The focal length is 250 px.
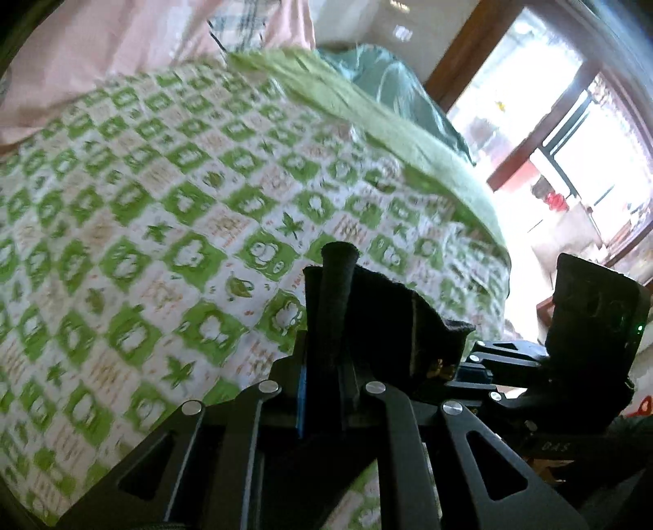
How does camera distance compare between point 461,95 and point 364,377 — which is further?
point 461,95

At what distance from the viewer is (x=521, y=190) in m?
1.447

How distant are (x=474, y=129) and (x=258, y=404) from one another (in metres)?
2.161

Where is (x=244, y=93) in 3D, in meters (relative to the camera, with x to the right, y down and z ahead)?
(-0.121, -0.283, 0.308)

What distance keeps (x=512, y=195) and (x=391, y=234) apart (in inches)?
78.19

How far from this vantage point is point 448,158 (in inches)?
18.22

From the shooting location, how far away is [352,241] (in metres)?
0.251

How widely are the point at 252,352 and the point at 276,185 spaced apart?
0.170 m

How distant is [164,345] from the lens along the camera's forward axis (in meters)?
0.150

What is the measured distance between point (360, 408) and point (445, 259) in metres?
0.262

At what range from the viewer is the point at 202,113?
0.865ft

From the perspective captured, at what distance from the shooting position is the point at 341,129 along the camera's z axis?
1.138 feet

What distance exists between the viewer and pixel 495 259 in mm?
336

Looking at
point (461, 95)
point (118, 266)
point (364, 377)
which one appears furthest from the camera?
point (461, 95)

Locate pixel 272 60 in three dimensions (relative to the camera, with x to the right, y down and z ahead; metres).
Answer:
(-0.102, -0.455, 0.383)

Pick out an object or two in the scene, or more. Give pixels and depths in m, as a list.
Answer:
- green-and-white patterned bedspread [163,212]: 0.192 m

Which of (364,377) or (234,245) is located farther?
(234,245)

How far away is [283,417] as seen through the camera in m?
0.068
